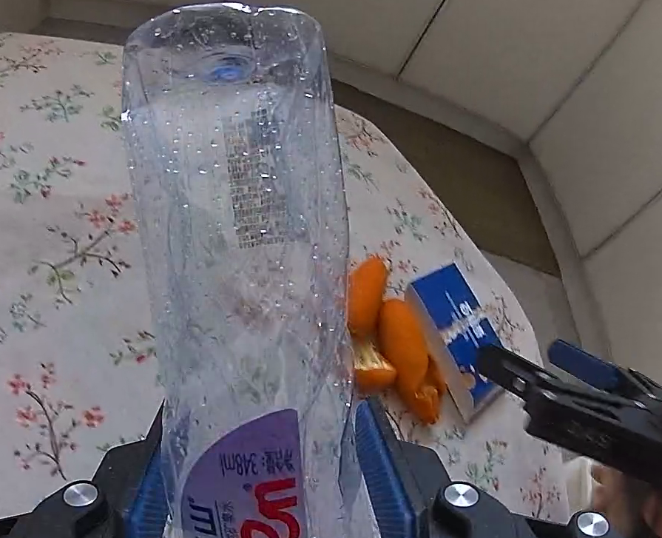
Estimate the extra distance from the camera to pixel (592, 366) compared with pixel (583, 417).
10.2 cm
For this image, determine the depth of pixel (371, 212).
37.1 cm
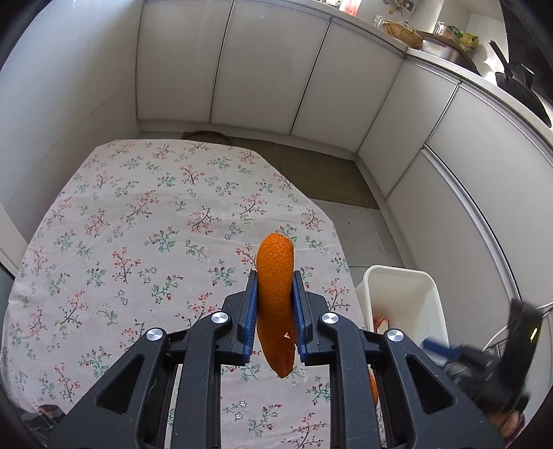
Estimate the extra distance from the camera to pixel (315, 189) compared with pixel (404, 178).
16.1 cm
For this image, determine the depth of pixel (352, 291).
32.7 cm
